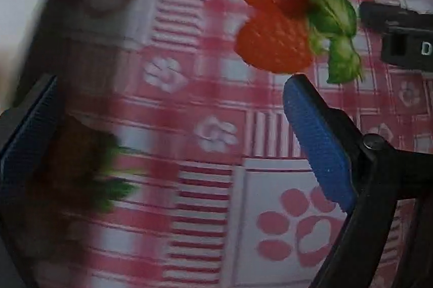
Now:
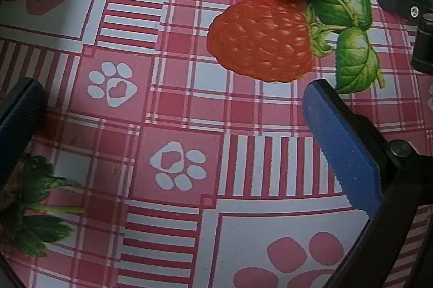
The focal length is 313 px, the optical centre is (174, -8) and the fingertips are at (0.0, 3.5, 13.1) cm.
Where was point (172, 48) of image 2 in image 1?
[207, 48]
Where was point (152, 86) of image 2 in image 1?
[194, 76]
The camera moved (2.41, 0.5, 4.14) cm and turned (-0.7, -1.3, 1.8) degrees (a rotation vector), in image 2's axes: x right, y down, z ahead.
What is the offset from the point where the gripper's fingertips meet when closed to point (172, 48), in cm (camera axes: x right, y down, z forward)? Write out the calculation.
Match in image 1: (207, 48)
Lens distortion: small
With the camera's turn undone = (207, 48) rotated by (0.7, 1.3, -1.8) degrees = (216, 43)
Parallax in x = 216 - 172 = 44 px
Pixels from centre = 216 - 174 = 42 px
Depth = (focal length * move right - pixels from centre * move ahead) / parallax = (313 * 2.41 - 42 * 4.14) / 44 = (754.33 - 173.88) / 44 = 580.45 / 44 = 13.2 cm
Right of the camera = (x - centre x) * depth / focal length = (172 - 174) * 13.2 / 313 = -0.1 cm
Down from the camera = (y - centre y) * depth / focal length = (48 - (-8)) * 13.2 / 313 = 2.4 cm
Offset = (right, down, depth) - fingertips = (-0.1, 2.4, 13.2) - (0.0, 3.5, 13.1) = (-0.1, -1.1, 0.1) cm
Between the fingers? maybe
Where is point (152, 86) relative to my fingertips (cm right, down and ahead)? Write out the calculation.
Match in image 1: (194, 76)
Lens distortion: small
With the camera's turn undone = (194, 76) rotated by (0.7, 1.3, -1.8) degrees = (204, 71)
Parallax in x = 204 - 152 = 52 px
Pixels from centre = 204 - 174 = 30 px
Depth = (focal length * move right - pixels from centre * move ahead) / parallax = (313 * 2.41 - 30 * 4.14) / 52 = (754.33 - 124.2) / 52 = 630.13 / 52 = 12.1 cm
Right of the camera = (x - centre x) * depth / focal length = (152 - 174) * 12.1 / 313 = -0.9 cm
Down from the camera = (y - centre y) * depth / focal length = (86 - (-8)) * 12.1 / 313 = 3.6 cm
Offset = (right, down, depth) - fingertips = (-0.9, 3.6, 12.1) - (0.0, 3.5, 13.1) = (-0.9, 0.1, -1.0) cm
Between the fingers? yes
